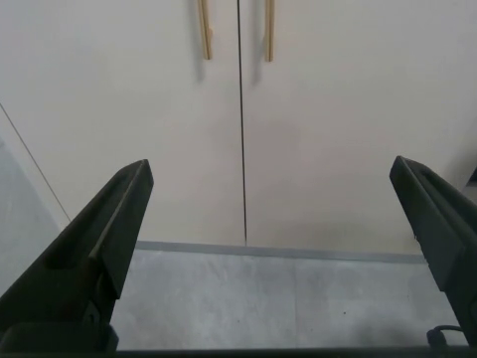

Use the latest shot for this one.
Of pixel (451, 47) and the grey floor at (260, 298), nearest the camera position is pixel (451, 47).
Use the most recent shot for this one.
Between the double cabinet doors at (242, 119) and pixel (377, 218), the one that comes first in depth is the double cabinet doors at (242, 119).
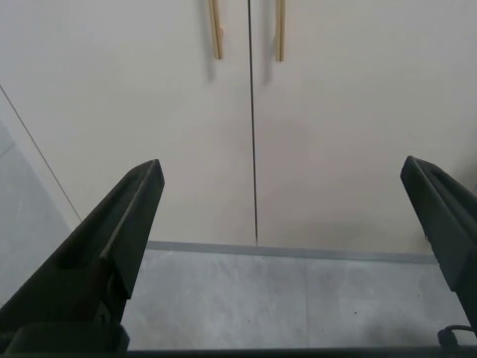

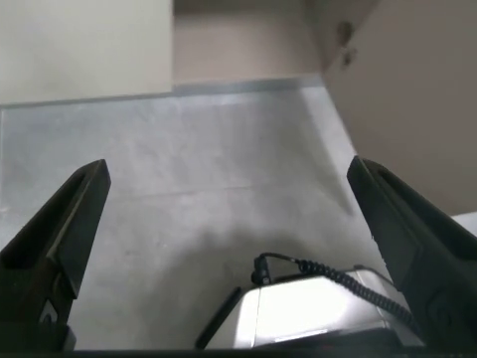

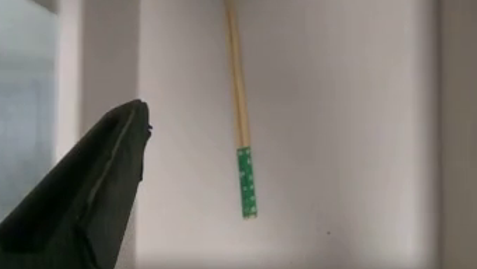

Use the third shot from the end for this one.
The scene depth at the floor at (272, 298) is 0.747 metres.
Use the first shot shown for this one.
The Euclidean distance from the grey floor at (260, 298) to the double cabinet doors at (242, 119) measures 0.444 metres.
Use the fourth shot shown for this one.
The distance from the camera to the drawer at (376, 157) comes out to 0.456 metres.
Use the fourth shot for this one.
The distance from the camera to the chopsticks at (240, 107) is 0.471 metres.
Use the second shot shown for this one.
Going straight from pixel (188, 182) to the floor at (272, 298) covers 0.345 metres.
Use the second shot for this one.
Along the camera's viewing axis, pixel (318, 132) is 0.505 metres out.
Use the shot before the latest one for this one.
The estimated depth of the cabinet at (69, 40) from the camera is 0.520 metres.
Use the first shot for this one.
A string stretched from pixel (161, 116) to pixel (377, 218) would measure 0.449 metres.
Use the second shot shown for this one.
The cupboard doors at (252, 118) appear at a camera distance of 0.508 metres.
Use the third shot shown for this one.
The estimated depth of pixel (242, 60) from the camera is 0.775 metres.
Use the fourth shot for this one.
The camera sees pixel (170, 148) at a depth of 0.485 metres.
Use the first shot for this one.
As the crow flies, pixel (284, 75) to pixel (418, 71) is 0.180 metres.
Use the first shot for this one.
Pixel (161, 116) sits 0.516 metres from the camera.
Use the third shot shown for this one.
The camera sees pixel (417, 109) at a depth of 0.587 metres.
